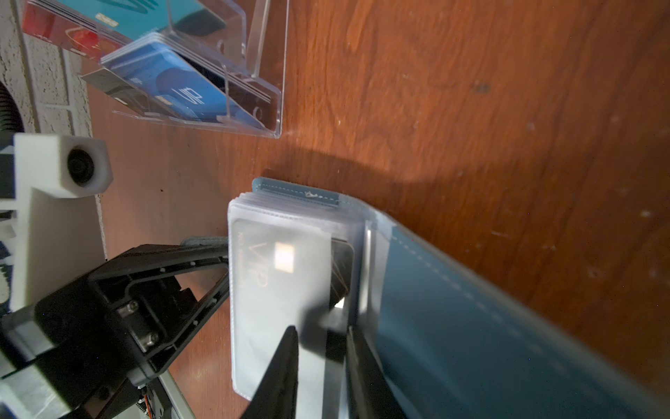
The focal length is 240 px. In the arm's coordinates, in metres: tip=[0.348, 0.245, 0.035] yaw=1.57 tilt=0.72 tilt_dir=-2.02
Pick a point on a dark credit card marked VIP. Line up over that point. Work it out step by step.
Dark credit card marked VIP: pixel (341, 267)
Where the gripper would land: (318, 339)
Offset right in the picture ≈ 0.010 m
Offset up in the picture ≈ 0.030 m
Picture right, in the arm's axes = (cos(yaw), sin(yaw)) = (cos(1.57), sin(1.57)) = (0.001, 1.000)
Picture up, in the arm's axes = (-sin(yaw), cos(yaw)) = (-1.000, 0.001)
Move = offset right · picture right + offset up · picture up = 0.010 · (0.001, 1.000) + 0.030 · (-1.000, 0.001) = (-0.030, 0.010) m
Target = tip + move = (0.348, 0.245) + (-0.030, 0.010) = (0.318, 0.255) m
Length of the move = √((-0.030)² + 0.010²) = 0.032 m
Lined up to begin with (within 0.02 m)? 0.032 ≥ 0.02, so no
